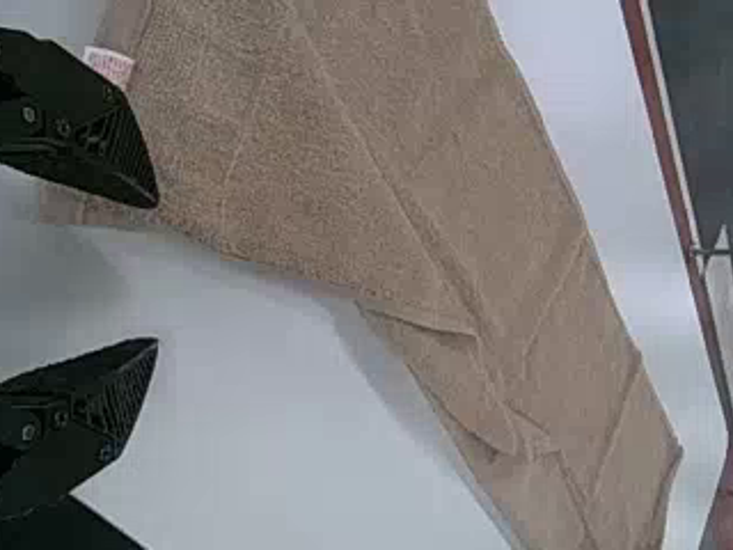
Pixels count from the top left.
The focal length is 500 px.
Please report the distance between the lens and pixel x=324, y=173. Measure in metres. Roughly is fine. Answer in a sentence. I'd estimate 0.25 meters.
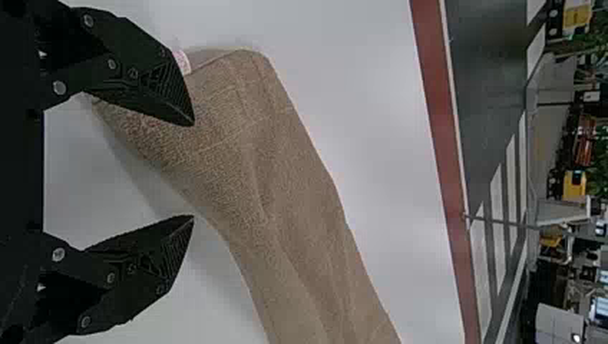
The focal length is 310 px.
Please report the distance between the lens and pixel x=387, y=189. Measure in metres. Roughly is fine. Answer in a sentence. I'd estimate 0.46 meters.
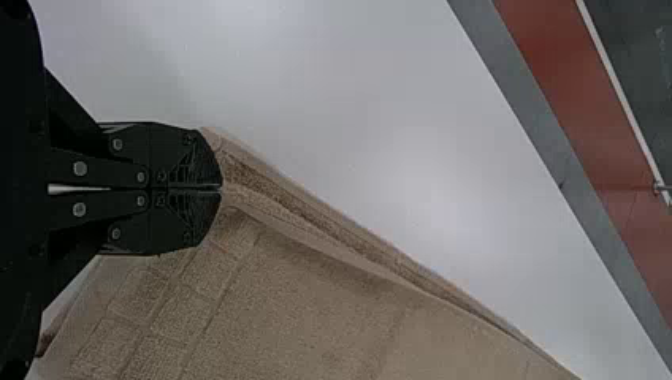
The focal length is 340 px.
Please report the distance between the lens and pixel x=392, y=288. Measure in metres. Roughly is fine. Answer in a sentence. I'd estimate 0.29 meters.
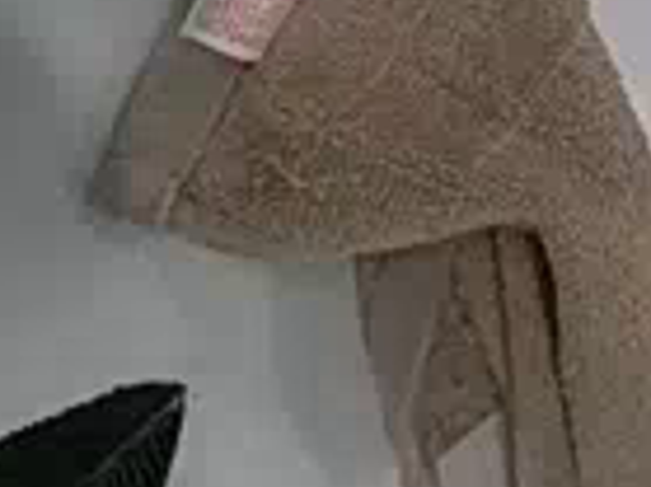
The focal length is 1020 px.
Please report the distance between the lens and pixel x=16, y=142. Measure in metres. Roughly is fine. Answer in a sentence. I'd estimate 0.21 meters.
